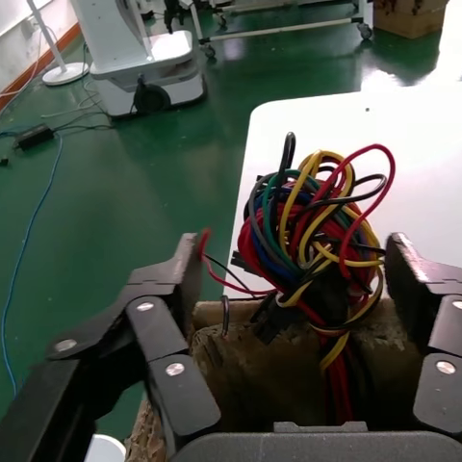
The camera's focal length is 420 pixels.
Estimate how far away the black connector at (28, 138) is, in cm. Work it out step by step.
Physical span ≈ 20.9 cm
Edges: (16, 144), (51, 129)
Span in the image = √((51 − 16)² + (144 − 129)²) = 38 px
Distance = focal length × physical span ÷ span in the image = 420 × 20.9 ÷ 38 = 231.0 cm
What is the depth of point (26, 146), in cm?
237.6
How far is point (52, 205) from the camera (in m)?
1.953
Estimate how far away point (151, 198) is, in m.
1.847
